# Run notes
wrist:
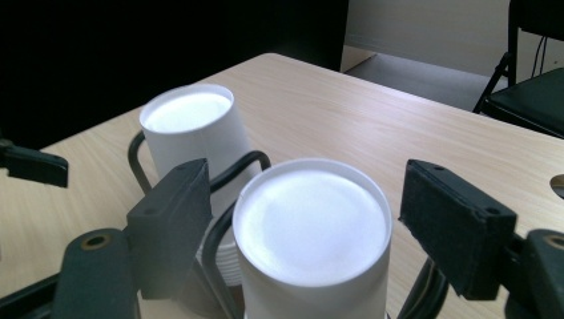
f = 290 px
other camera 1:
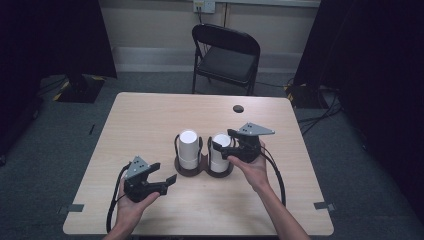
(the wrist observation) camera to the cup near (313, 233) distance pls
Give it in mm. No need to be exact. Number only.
101
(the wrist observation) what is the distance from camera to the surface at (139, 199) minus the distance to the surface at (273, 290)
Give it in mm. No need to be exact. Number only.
233
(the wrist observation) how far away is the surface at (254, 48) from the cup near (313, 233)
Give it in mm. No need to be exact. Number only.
1060
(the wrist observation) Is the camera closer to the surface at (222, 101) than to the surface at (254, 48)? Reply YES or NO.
YES
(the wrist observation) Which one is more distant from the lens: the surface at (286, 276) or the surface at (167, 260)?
surface at (286, 276)
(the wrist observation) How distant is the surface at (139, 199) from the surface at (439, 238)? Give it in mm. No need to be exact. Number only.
322
